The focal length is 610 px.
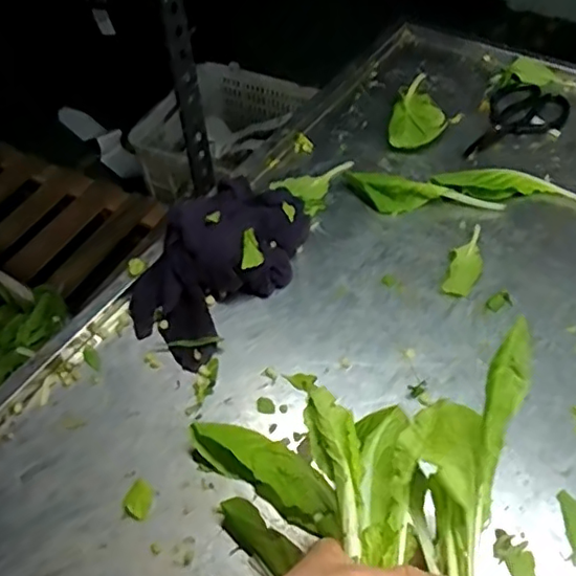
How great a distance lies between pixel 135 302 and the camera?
66.9 centimetres

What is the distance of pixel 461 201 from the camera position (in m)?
0.736

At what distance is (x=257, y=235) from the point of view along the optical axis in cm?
68.6

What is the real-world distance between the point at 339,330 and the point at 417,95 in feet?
1.331

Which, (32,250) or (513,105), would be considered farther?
(32,250)

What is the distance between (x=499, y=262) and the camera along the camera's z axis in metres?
0.686

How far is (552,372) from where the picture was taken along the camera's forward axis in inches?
23.73

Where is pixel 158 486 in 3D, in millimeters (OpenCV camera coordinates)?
(-115, 176, 546)

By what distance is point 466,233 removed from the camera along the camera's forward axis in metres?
0.713

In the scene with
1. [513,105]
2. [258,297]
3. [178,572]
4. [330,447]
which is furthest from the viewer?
[513,105]

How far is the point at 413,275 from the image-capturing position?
68.5 centimetres

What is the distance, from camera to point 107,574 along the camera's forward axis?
50.4 cm

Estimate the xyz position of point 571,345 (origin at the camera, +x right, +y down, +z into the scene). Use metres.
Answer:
(0.286, 0.058, 0.620)

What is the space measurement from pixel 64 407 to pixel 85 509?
0.348 ft

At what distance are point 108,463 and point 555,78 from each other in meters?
0.777

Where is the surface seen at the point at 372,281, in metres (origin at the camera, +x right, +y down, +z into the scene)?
(0.094, -0.008, 0.683)

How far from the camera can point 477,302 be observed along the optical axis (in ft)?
2.157

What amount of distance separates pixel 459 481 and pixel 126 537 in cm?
29.7

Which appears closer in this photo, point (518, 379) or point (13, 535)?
point (518, 379)

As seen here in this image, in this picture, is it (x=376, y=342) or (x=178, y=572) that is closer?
(x=178, y=572)

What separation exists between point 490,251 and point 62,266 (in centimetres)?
128.2

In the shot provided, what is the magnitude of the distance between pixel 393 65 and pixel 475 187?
0.283m

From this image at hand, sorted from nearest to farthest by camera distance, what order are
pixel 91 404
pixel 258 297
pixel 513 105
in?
pixel 91 404 < pixel 258 297 < pixel 513 105
